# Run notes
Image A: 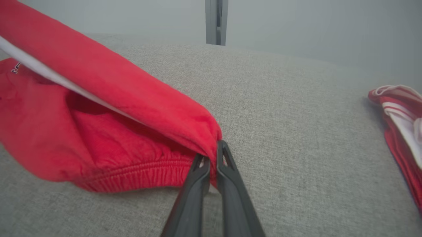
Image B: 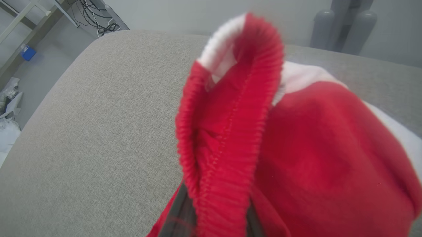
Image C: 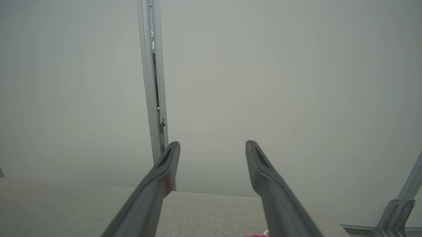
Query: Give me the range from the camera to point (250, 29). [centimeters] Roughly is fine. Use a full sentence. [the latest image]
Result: The distance from the camera to point (250, 29) is 52 cm.
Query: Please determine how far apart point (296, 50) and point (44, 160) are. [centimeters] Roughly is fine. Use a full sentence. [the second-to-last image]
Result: Taking depth into account, point (296, 50) and point (44, 160) are 38 cm apart.
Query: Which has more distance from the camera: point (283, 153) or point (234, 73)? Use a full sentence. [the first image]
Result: Seen from the camera, of point (234, 73) and point (283, 153) the further one is point (234, 73).
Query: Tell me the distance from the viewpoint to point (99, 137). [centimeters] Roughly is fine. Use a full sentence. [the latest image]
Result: The range from the camera to point (99, 137) is 71 cm.
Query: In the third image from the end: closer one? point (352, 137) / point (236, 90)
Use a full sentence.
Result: Between point (352, 137) and point (236, 90), the one that comes first in depth is point (352, 137).
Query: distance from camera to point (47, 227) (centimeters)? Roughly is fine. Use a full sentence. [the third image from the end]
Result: Point (47, 227) lies at roughly 10 cm from the camera.
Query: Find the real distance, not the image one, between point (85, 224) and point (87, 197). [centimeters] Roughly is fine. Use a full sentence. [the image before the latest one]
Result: The distance from point (85, 224) to point (87, 197) is 3 cm.
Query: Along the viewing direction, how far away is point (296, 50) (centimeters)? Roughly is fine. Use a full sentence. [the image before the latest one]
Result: The distance between the lens and point (296, 50) is 18 cm.
